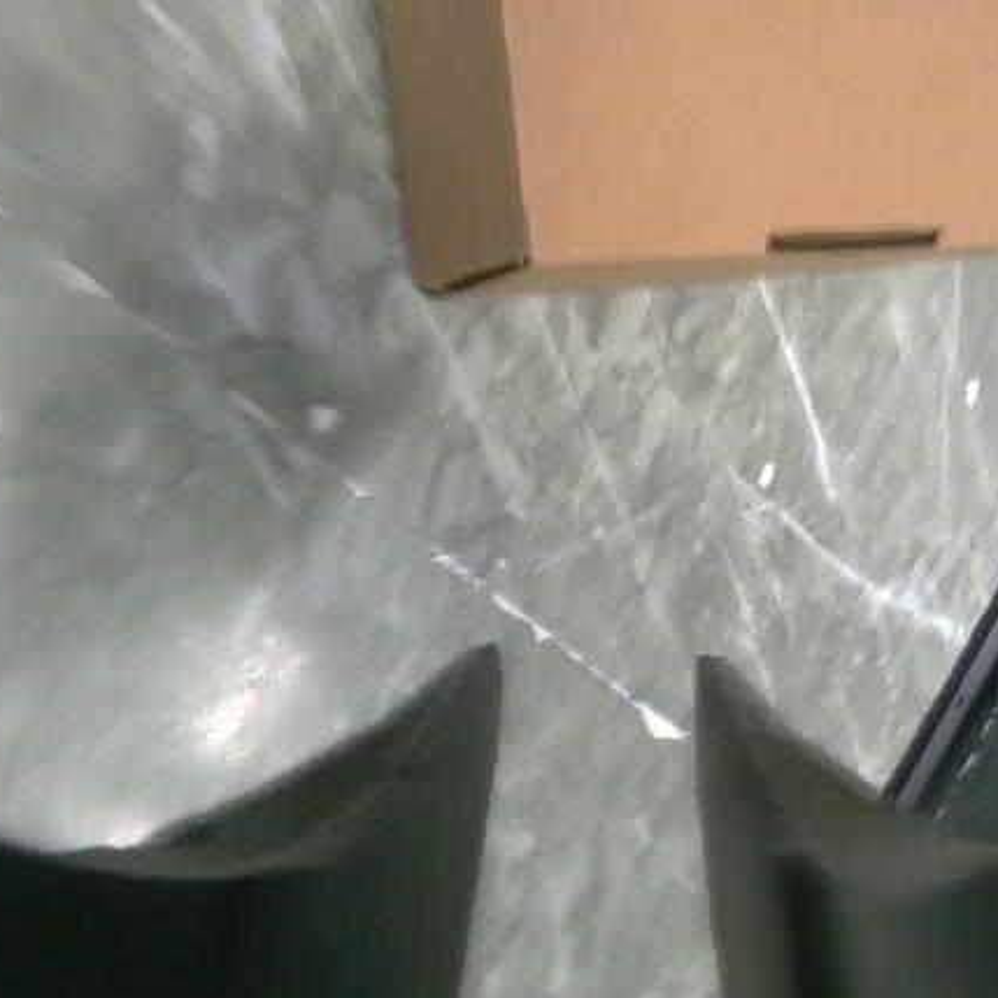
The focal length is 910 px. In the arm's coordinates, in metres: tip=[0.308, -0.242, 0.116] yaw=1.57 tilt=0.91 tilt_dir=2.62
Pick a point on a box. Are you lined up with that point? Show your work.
Box: pixel (592, 140)
Going straight down, the gripper lands at: (396, 588)
Offset right in the picture ≈ 0.018 m
Offset up in the picture ≈ 0.095 m
Picture right, in the arm's axes = (cos(yaw), sin(yaw)) = (cos(1.57), sin(1.57)) = (0.001, 1.000)
Picture up, in the arm's axes = (-sin(yaw), cos(yaw)) = (-1.000, 0.001)
Move = offset right × picture right + offset up × picture up = 0.018 × (0.001, 1.000) + 0.095 × (-1.000, 0.001) = (-0.095, 0.018) m
Target = tip + move = (0.308, -0.242) + (-0.095, 0.018) = (0.213, -0.224) m
Length of the move = √((-0.095)² + 0.018²) = 0.097 m
Lined up (within 0.02 m)? 0.097 ≥ 0.02, so no
